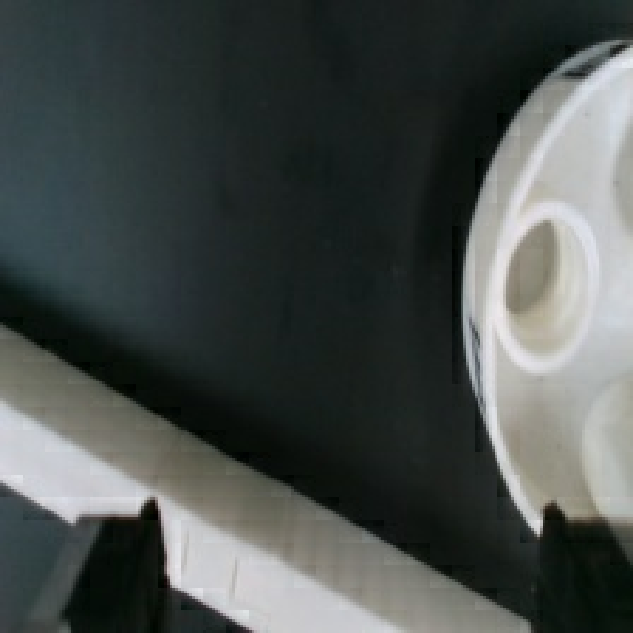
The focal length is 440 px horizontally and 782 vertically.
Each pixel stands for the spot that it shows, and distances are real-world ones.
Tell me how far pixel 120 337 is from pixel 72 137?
0.050 m

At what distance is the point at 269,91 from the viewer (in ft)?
0.556

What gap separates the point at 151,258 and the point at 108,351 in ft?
0.106

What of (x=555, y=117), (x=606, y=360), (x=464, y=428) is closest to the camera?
(x=555, y=117)

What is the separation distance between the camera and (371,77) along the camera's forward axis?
16.5cm

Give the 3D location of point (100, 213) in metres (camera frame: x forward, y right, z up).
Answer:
(0.185, -0.091, 0.023)

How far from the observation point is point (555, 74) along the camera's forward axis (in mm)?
155

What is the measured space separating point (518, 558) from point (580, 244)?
3.46 inches

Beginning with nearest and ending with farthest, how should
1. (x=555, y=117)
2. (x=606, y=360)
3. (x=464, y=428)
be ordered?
1. (x=555, y=117)
2. (x=606, y=360)
3. (x=464, y=428)

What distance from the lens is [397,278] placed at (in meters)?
0.177

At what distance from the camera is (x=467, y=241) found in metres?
0.171

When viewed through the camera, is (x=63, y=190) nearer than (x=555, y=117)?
No

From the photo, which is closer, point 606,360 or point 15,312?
point 606,360

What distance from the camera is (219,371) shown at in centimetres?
19.1

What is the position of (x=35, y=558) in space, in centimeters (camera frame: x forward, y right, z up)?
(21.7, -13.8, -6.7)

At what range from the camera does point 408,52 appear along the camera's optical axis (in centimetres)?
16.2

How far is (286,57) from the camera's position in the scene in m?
0.167

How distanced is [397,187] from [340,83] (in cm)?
3.1

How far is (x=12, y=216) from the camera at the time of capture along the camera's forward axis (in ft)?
0.620

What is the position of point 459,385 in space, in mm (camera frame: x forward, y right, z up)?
(181, 56, -17)

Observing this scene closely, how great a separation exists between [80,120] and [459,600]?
0.191m

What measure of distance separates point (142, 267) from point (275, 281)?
0.184 ft
